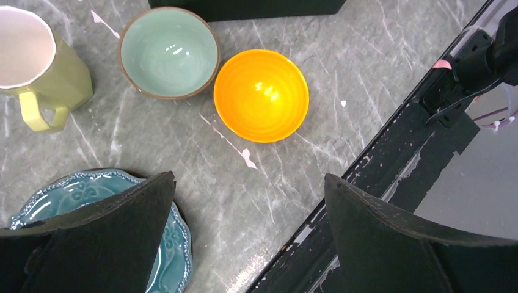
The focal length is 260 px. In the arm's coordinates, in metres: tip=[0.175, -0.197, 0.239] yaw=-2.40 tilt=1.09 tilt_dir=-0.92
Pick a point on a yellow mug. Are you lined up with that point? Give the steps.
Yellow mug: at (44, 71)
Spot straight below the gripper: (226, 191)
Offset right in the image ≈ -0.182 m
Offset up in the image ≈ 0.105 m
Image right, in the arm's axes = (cos(yaw), sin(yaw)) = (cos(-2.40), sin(-2.40)) = (-0.737, -0.675)
Image up, in the arm's axes = (-sin(yaw), cos(yaw)) = (0.675, -0.737)
Move = offset right × image right + offset up × image up = -0.182 × (-0.737, -0.675) + 0.105 × (0.675, -0.737) = (0.205, 0.045) m
Target = tip + move = (0.175, -0.197) + (0.205, 0.045) = (0.380, -0.152) m
Length of the move = √(0.205² + 0.045²) = 0.210 m
Lined up (within 0.02 m)? 0.210 ≥ 0.02, so no
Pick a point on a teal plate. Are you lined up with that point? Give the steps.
Teal plate: at (87, 186)
Spot straight below the gripper: (226, 191)
Offset right in the image ≈ -0.164 m
Offset up in the image ≈ 0.002 m
Image right, in the arm's axes = (cos(yaw), sin(yaw)) = (cos(-2.40), sin(-2.40)) = (-0.737, -0.675)
Image up, in the arm's axes = (-sin(yaw), cos(yaw)) = (0.675, -0.737)
Move = offset right × image right + offset up × image up = -0.164 × (-0.737, -0.675) + 0.002 × (0.675, -0.737) = (0.122, 0.109) m
Target = tip + move = (0.175, -0.197) + (0.122, 0.109) = (0.297, -0.088) m
Length of the move = √(0.122² + 0.109²) = 0.164 m
Lined up (within 0.02 m)? 0.164 ≥ 0.02, so no
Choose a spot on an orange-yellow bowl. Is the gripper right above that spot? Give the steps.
Orange-yellow bowl: at (261, 93)
Spot straight below the gripper: (226, 191)
Offset right in the image ≈ 0.043 m
Offset up in the image ≈ 0.138 m
Image right, in the arm's axes = (cos(yaw), sin(yaw)) = (cos(-2.40), sin(-2.40)) = (-0.737, -0.675)
Image up, in the arm's axes = (-sin(yaw), cos(yaw)) = (0.675, -0.737)
Move = offset right × image right + offset up × image up = 0.043 × (-0.737, -0.675) + 0.138 × (0.675, -0.737) = (0.061, -0.131) m
Target = tip + move = (0.175, -0.197) + (0.061, -0.131) = (0.236, -0.328) m
Length of the move = √(0.061² + (-0.131)²) = 0.145 m
Lined up (within 0.02 m)? 0.145 ≥ 0.02, so no
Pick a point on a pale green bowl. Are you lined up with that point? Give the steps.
Pale green bowl: at (168, 42)
Spot straight below the gripper: (226, 191)
Offset right in the image ≈ -0.086 m
Offset up in the image ≈ 0.193 m
Image right, in the arm's axes = (cos(yaw), sin(yaw)) = (cos(-2.40), sin(-2.40)) = (-0.737, -0.675)
Image up, in the arm's axes = (-sin(yaw), cos(yaw)) = (0.675, -0.737)
Move = offset right × image right + offset up × image up = -0.086 × (-0.737, -0.675) + 0.193 × (0.675, -0.737) = (0.194, -0.084) m
Target = tip + move = (0.175, -0.197) + (0.194, -0.084) = (0.369, -0.281) m
Length of the move = √(0.194² + (-0.084)²) = 0.211 m
Lined up (within 0.02 m)? 0.211 ≥ 0.02, so no
